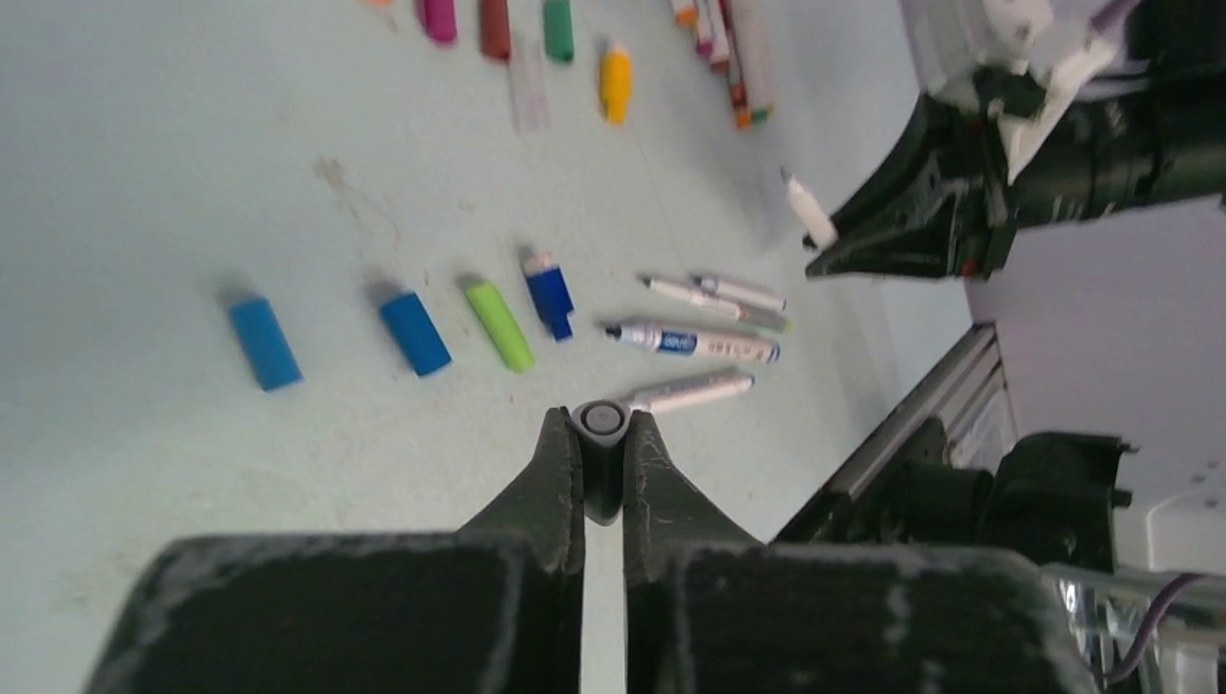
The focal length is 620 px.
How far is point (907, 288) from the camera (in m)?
0.563
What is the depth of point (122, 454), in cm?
18.2
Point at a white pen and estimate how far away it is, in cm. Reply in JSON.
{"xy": [755, 317], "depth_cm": 38.9}
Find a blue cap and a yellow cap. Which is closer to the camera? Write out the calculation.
Blue cap: at (406, 318), depth ≈ 23.3 cm
Yellow cap: at (615, 68), depth ≈ 31.9 cm
Compare the depths: 23.3 < 31.9
Closer: blue cap
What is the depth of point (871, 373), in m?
0.503
